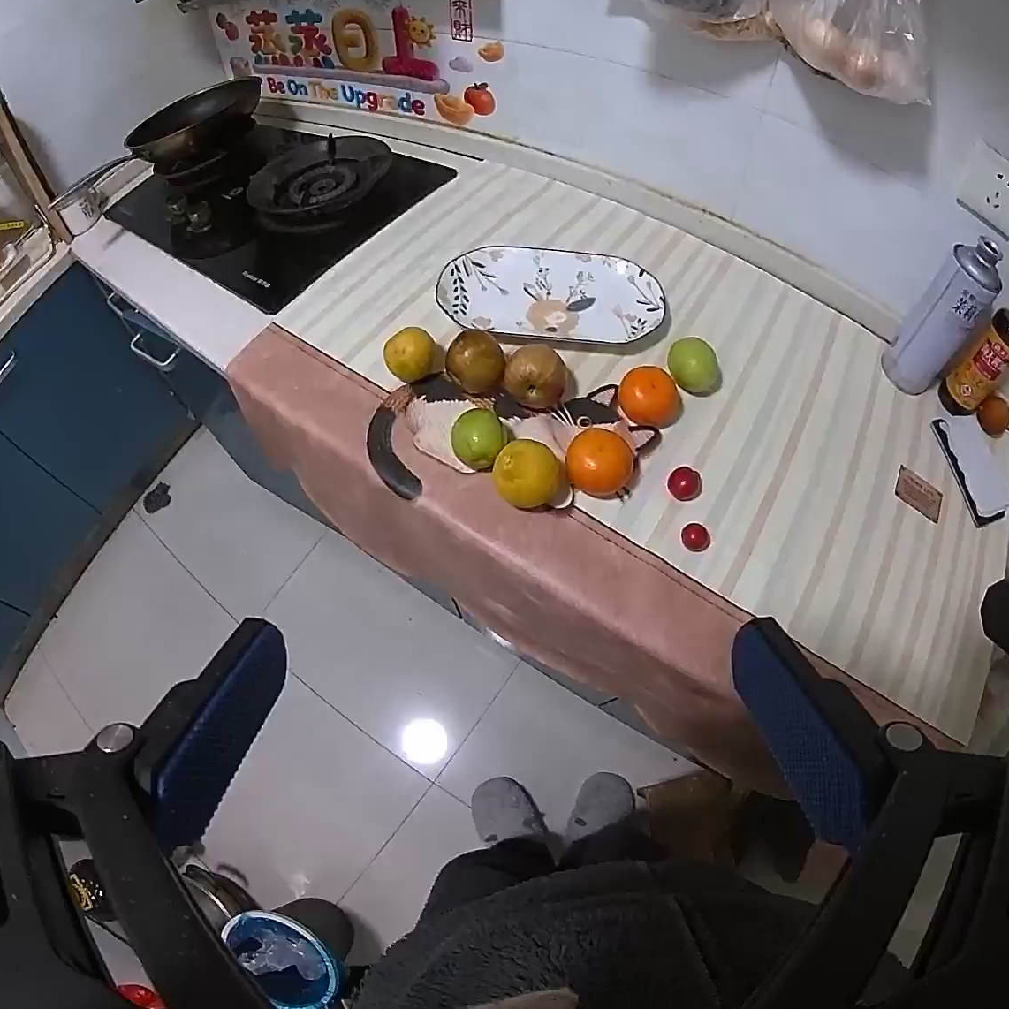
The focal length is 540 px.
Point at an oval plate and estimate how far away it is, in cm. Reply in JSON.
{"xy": [553, 296], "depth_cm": 65.6}
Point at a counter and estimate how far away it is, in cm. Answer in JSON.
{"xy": [770, 411], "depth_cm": 57.9}
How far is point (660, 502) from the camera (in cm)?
52.6
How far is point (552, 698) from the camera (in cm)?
115.5
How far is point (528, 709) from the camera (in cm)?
114.3
